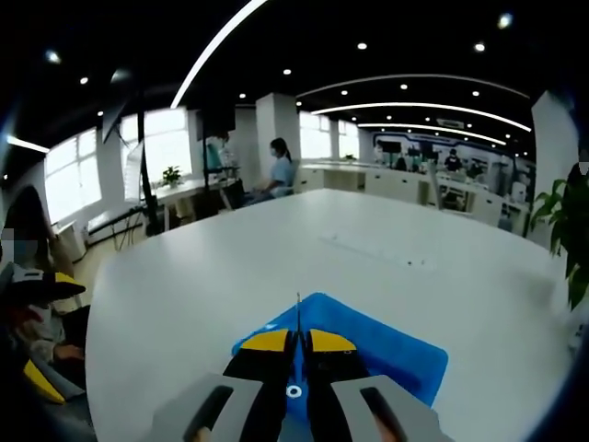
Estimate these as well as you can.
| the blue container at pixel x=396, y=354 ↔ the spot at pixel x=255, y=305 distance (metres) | 0.208 |
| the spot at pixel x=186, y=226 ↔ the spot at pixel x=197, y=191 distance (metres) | 1.371 |
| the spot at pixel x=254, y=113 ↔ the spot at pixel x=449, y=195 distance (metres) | 4.798 |
